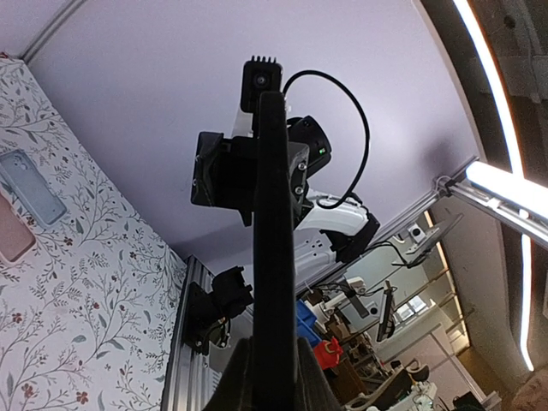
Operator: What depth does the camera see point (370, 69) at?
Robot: The depth is 0.673 metres.
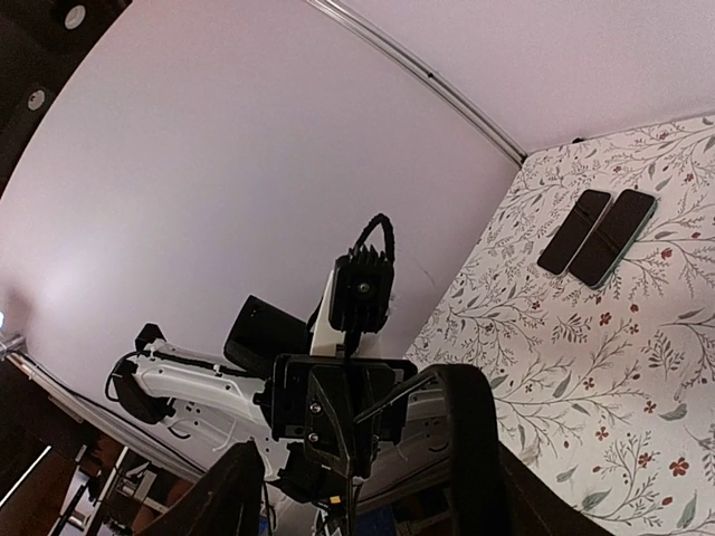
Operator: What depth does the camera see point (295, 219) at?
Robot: The depth is 0.733 metres.
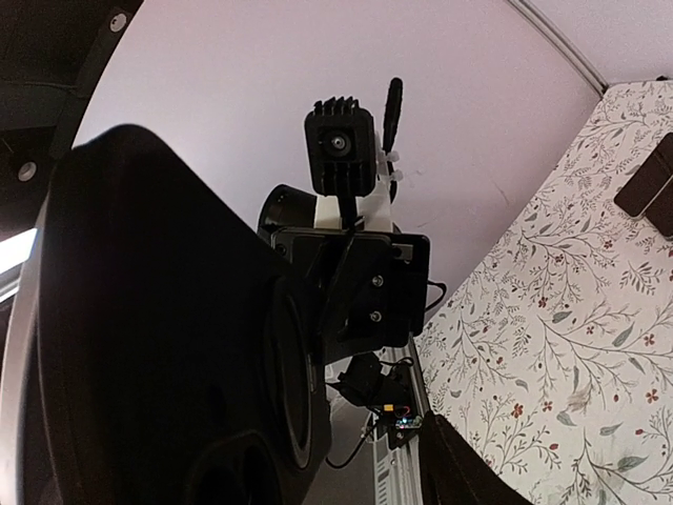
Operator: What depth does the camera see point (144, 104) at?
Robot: The depth is 0.658 metres.
